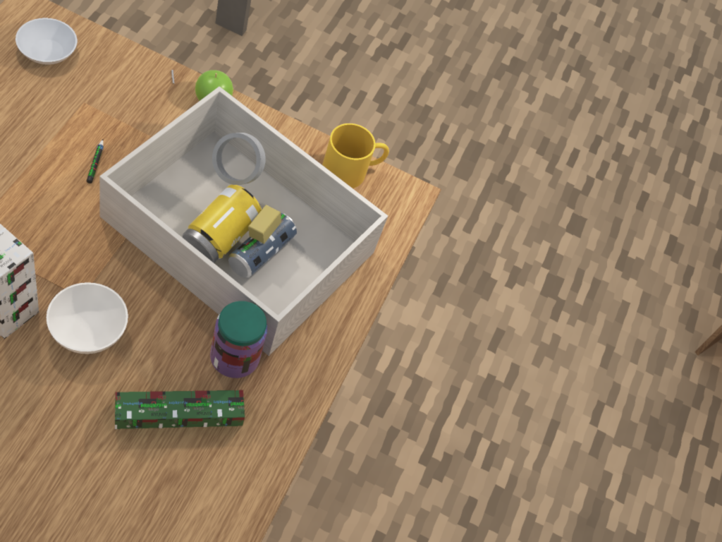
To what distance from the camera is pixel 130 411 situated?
167.8cm

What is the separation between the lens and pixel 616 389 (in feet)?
9.780

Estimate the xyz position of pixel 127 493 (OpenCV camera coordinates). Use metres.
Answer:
(-0.360, 0.344, 1.643)

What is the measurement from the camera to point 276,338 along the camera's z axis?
1781mm

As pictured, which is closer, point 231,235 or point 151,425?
point 151,425

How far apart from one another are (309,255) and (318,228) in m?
0.063

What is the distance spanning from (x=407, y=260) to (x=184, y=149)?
1.195 metres

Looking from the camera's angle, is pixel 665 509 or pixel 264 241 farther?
pixel 665 509

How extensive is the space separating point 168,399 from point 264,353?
196 millimetres

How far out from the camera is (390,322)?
2947 millimetres

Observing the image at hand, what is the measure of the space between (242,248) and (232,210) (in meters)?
0.068

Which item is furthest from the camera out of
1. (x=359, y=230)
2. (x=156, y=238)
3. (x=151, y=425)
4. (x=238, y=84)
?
(x=238, y=84)

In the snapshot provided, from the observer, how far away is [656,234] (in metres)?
3.315

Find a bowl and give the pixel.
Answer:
[87, 317]

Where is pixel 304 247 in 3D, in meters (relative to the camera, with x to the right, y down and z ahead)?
(-0.103, -0.043, 1.947)

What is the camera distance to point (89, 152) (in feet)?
6.444

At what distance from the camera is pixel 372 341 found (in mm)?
2902

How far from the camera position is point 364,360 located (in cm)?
286.6
